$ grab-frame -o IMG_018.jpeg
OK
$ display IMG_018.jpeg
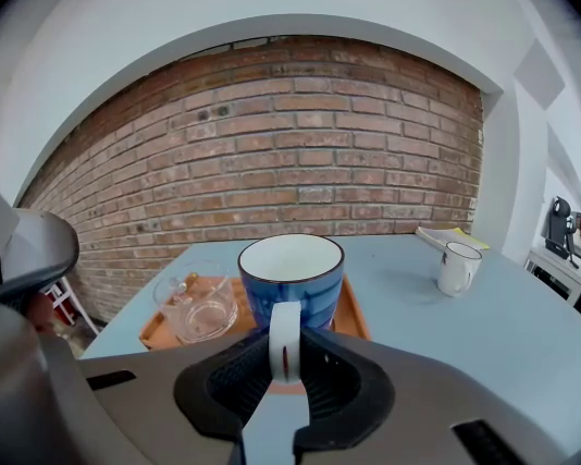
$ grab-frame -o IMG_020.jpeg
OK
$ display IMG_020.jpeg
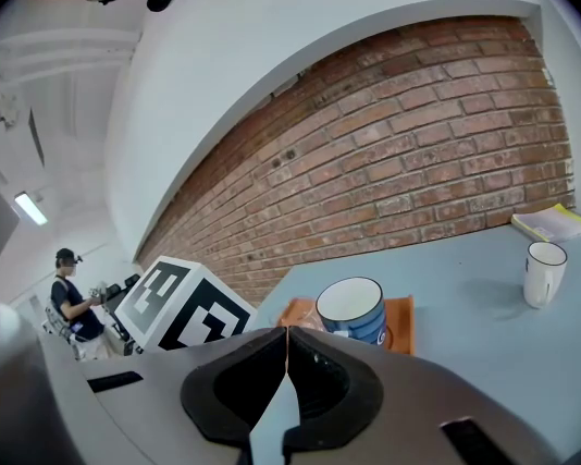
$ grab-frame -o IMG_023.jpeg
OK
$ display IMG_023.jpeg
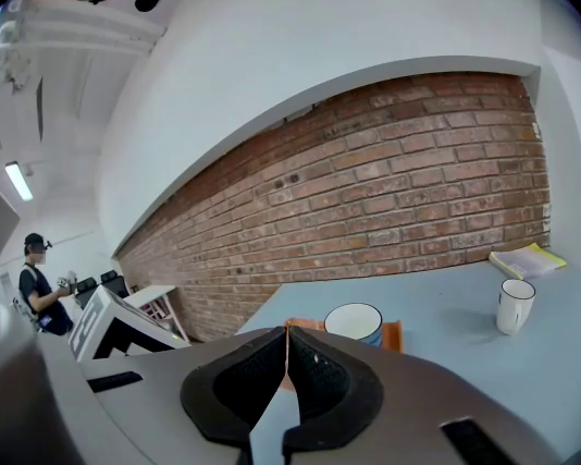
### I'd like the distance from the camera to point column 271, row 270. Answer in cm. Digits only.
76.9

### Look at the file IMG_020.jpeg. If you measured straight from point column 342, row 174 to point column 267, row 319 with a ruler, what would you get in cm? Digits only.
51.5

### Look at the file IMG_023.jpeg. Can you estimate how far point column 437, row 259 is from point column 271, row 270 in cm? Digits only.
69.1

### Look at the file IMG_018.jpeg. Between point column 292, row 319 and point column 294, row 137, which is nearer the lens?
point column 292, row 319

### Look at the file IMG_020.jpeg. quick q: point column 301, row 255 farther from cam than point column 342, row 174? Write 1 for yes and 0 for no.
1

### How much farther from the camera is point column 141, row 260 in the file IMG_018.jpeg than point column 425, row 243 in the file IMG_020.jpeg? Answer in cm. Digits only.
15.8

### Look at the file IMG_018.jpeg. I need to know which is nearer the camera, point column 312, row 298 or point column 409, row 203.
point column 312, row 298

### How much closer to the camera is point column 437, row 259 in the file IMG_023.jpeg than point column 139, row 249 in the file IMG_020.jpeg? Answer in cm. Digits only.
170.2

